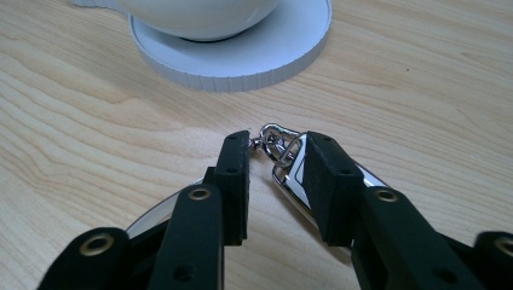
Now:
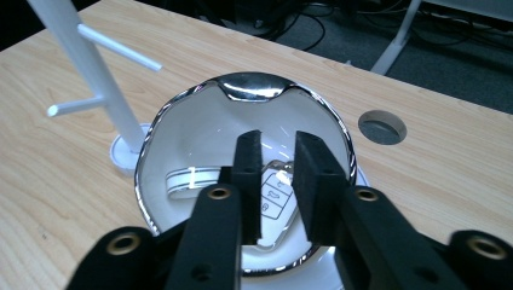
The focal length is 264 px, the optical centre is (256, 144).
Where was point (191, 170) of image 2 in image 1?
out of view
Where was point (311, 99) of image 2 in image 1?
out of view
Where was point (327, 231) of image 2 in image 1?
on the gripper
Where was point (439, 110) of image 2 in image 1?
out of view
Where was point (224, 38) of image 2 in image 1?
out of view
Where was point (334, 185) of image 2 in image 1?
on the gripper
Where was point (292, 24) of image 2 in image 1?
out of view
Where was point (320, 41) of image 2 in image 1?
out of view
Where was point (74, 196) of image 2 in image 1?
[21, 23]
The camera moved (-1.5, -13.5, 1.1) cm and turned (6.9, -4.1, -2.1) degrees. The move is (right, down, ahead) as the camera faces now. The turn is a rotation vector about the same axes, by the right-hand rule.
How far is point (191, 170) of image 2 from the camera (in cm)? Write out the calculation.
Same point in image 1: out of view, so can't triangulate
Depth: about 19.2 cm
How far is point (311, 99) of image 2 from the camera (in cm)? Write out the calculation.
Same point in image 1: out of view, so can't triangulate
Depth: about 16.1 cm
